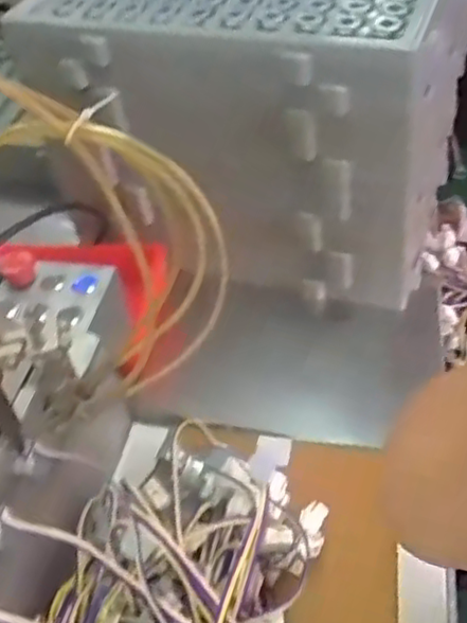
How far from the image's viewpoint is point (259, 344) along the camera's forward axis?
86.2 centimetres

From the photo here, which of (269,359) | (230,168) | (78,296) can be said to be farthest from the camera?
(269,359)

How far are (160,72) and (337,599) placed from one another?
0.464 metres

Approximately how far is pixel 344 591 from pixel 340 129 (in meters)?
0.370

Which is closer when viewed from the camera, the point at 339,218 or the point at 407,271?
the point at 339,218

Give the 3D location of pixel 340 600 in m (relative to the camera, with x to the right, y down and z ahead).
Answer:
(0.077, 0.207, 0.510)

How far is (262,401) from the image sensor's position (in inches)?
35.60

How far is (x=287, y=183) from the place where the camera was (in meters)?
0.667

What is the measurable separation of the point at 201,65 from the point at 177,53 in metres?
0.024

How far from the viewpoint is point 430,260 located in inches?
30.51

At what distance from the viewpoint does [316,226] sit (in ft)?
2.316

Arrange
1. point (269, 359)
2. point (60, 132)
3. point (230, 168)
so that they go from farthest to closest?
point (269, 359), point (230, 168), point (60, 132)

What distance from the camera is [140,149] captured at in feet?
1.054

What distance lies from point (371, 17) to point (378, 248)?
0.760 ft

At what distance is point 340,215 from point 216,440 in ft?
0.841

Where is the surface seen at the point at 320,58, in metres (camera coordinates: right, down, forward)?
(0.072, -0.210, 0.570)

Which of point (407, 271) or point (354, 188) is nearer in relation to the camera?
point (354, 188)

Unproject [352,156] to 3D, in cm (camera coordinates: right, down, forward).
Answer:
(10.7, -14.0, 62.4)

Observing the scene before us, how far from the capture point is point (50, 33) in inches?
25.51

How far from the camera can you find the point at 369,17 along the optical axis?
0.616m

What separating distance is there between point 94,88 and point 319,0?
23.3 centimetres

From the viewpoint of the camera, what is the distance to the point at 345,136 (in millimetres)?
600
